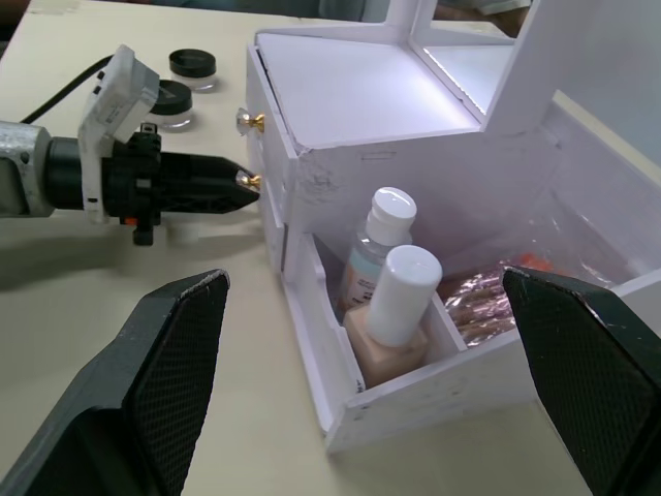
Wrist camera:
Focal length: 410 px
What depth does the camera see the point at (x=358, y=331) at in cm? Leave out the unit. 19.2
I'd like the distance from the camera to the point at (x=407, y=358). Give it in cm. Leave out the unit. 18.9
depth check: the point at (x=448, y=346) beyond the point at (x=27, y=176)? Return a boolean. False
